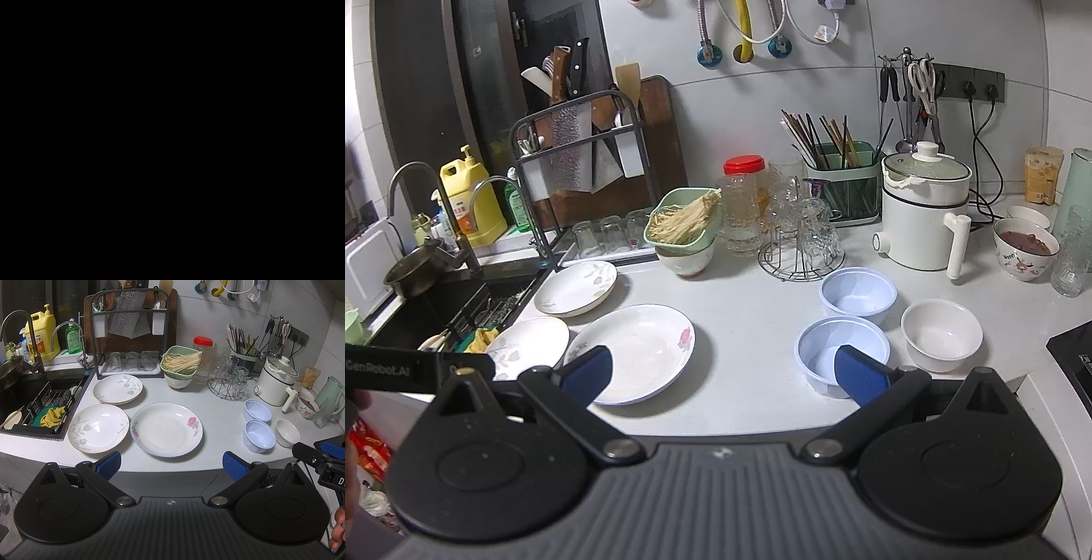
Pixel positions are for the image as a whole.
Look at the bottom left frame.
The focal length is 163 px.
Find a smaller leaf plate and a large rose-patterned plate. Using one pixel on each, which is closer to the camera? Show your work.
Smaller leaf plate: pixel (118, 389), depth: about 59.7 cm
Large rose-patterned plate: pixel (166, 429), depth: about 47.5 cm
Comparison: 47.5 < 59.7
Answer: large rose-patterned plate
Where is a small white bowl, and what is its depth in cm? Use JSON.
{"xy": [288, 432], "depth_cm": 50.6}
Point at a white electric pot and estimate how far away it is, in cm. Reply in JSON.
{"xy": [276, 381], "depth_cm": 57.1}
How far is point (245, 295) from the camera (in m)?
0.564
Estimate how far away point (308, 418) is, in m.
0.620
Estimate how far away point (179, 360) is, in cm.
56.8
